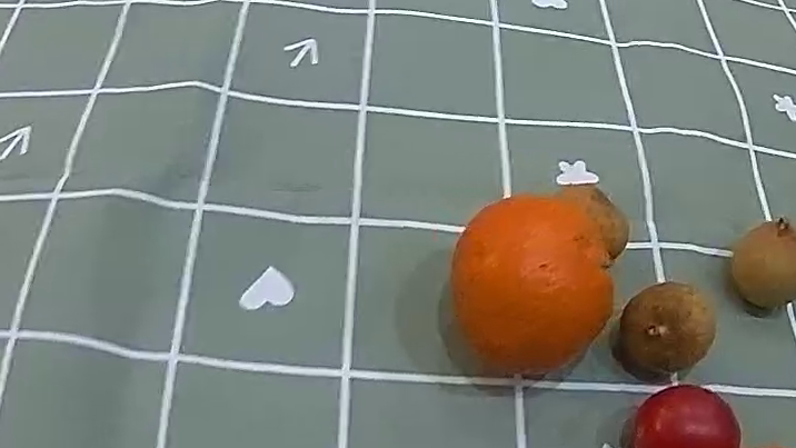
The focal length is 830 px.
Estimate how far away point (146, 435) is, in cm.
20.2
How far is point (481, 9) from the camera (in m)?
0.311
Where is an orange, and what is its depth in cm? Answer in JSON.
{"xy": [530, 282], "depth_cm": 20.4}
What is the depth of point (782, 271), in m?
0.242
